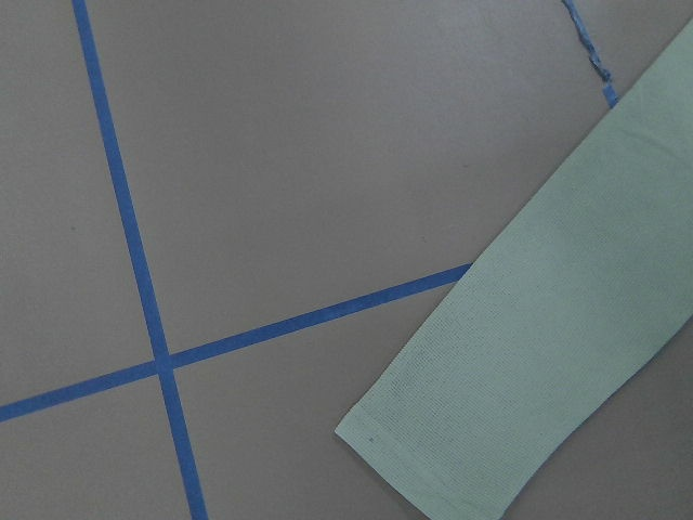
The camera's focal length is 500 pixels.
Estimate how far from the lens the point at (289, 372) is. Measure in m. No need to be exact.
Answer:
Around 0.35 metres.
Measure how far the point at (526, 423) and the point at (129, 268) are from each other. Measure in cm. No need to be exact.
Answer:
Roughly 30 centimetres.
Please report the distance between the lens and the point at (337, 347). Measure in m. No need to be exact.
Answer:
I'd say 0.36 metres.
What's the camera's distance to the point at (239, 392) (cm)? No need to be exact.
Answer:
Estimated at 35 centimetres.
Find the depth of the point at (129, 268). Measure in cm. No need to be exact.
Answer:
It's roughly 36 centimetres from the lens.
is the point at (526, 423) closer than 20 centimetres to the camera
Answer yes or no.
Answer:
no
